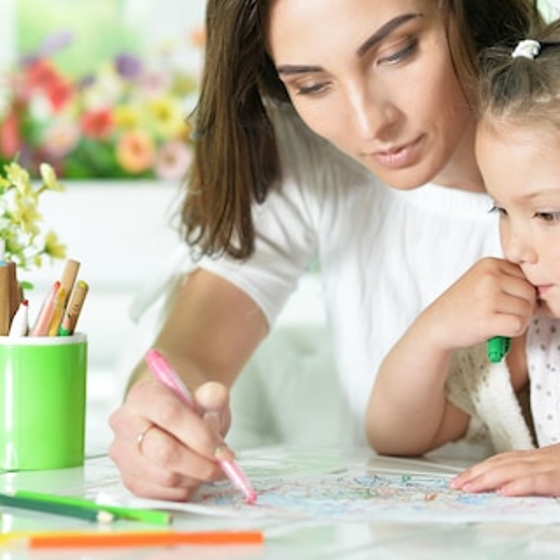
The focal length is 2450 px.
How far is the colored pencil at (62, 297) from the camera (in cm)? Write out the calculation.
Edge pixels: (74, 259), (50, 335)
Actual size across the view ≈ 6.4 cm
Size in pixels = √((74 - 50)² + (335 - 259)²) = 80 px
Depth = focal length · actual size / size in pixels = 2450 · 6.4 / 80 = 196.0 cm
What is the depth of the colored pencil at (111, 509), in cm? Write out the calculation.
Edge pixels: (14, 495), (171, 518)
Actual size across the view ≈ 11.2 cm
Size in pixels = √((171 - 14)² + (518 - 495)²) = 159 px
Depth = focal length · actual size / size in pixels = 2450 · 11.2 / 159 = 172.6 cm
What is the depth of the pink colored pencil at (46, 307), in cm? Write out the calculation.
Edge pixels: (58, 281), (31, 337)
Actual size across the view ≈ 5.0 cm
Size in pixels = √((58 - 31)² + (337 - 281)²) = 62 px
Depth = focal length · actual size / size in pixels = 2450 · 5.0 / 62 = 197.6 cm
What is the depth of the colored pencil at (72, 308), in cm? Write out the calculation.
Edge pixels: (83, 280), (64, 336)
Actual size across the view ≈ 4.8 cm
Size in pixels = √((83 - 64)² + (336 - 280)²) = 59 px
Depth = focal length · actual size / size in pixels = 2450 · 4.8 / 59 = 199.3 cm
